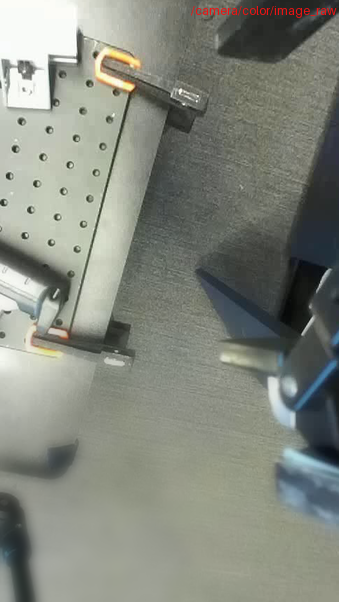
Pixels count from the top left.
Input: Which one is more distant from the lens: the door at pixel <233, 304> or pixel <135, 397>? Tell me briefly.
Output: The more distant is pixel <135, 397>.
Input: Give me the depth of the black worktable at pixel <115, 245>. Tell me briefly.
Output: It's roughly 20.7 in from the lens.
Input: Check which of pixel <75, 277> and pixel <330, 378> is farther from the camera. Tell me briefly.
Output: My answer is pixel <75, 277>.
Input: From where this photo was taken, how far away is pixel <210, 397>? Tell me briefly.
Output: 56.9 in or so.
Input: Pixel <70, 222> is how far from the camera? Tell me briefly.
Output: Depth: 19.8 in.
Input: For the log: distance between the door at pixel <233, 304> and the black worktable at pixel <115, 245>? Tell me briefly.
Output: It comes to 15.5 in.
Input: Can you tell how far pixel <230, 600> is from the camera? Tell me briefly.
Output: It's about 64.1 in away.
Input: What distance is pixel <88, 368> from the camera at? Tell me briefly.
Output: It's about 21.7 in away.
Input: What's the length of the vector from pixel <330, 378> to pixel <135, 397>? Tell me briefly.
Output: approx 52.6 in
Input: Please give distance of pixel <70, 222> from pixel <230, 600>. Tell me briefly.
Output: I get 60.7 in.
